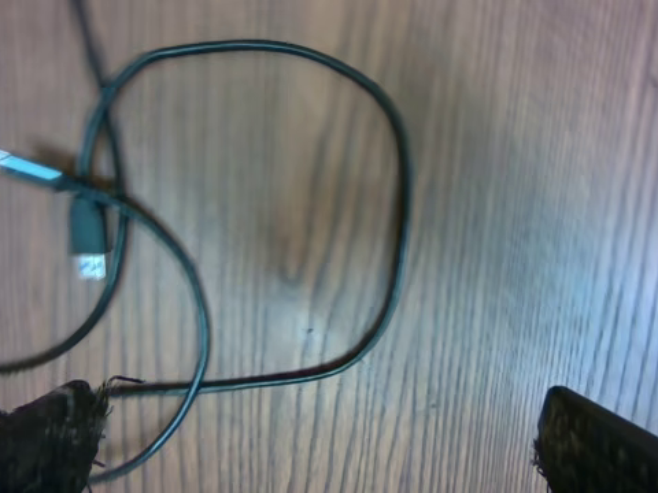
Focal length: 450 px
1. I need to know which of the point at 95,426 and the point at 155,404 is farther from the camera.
The point at 155,404
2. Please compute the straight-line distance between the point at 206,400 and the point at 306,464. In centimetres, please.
Roughly 6.4 cm
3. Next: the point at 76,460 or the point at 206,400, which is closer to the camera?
The point at 76,460
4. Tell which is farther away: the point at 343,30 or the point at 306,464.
The point at 306,464
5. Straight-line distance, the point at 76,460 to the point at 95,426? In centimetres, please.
Roughly 0.8 cm
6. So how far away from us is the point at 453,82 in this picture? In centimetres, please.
Roughly 21.0 cm
